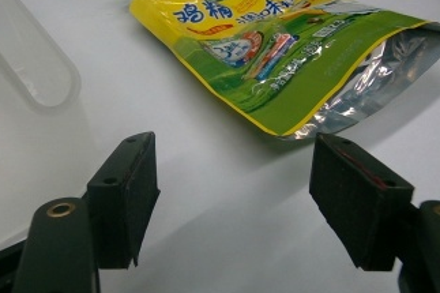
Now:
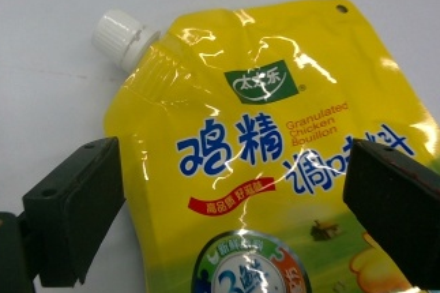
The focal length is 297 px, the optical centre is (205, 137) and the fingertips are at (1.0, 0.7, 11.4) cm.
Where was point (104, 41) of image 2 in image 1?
out of view
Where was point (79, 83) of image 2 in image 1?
[108, 16]
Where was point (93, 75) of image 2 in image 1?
[115, 12]
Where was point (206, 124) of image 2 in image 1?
[185, 5]
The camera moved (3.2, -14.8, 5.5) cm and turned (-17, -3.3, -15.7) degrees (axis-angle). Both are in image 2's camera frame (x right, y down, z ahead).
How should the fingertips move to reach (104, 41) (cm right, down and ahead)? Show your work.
Same point in image 1: out of view, so can't triangulate
Depth ~ 12.2 cm
Right of the camera = (x - centre x) * depth / focal length = (104 - 205) * 12.2 / 297 = -4.1 cm
Down from the camera = (y - centre y) * depth / focal length = (41 - 137) * 12.2 / 297 = -3.9 cm
Offset = (right, down, depth) - fingertips = (-4.1, -3.9, 12.2) - (1.0, 0.7, 11.4) = (-5.1, -4.6, 0.8) cm
Between the fingers? no
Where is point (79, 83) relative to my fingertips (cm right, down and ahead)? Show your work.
Same point in image 1: (108, 16)
Lens distortion: small
Corrected for the turn = (108, 16) rotated by (17, 3.3, 15.7) degrees = (165, -127)
Disparity in y = -127 - 83 = -210 px
Pixels from centre = -127 - 137 = -264 px
Depth = (focal length * move down - pixels from centre * move ahead) / disparity = (297 * (-14.8) - (-264) * 5.5) / (-210) = (-4395.6 - (-1452)) / (-210) = -2943.6 / (-210) = 14.0 cm
Right of the camera = (x - centre x) * depth / focal length = (79 - 205) * 14.0 / 297 = -5.9 cm
Down from the camera = (y - centre y) * depth / focal length = (83 - 137) * 14.0 / 297 = -2.5 cm
Offset = (right, down, depth) - fingertips = (-5.9, -2.5, 14.0) - (1.0, 0.7, 11.4) = (-6.9, -3.2, 2.6) cm
Between the fingers? no
